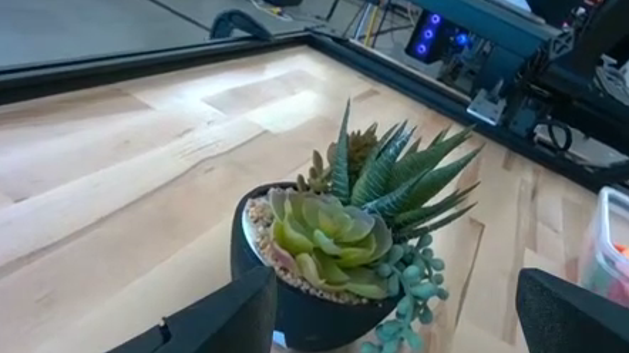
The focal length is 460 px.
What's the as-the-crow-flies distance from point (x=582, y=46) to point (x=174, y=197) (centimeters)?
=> 52.3
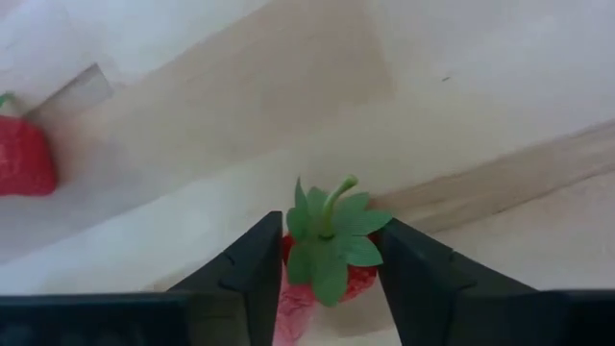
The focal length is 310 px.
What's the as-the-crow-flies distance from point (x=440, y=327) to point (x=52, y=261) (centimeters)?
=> 19.1
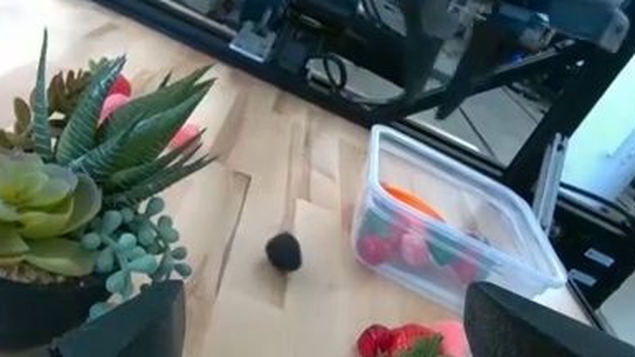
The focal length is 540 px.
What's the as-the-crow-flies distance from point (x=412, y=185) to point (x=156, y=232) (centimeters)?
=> 37.2
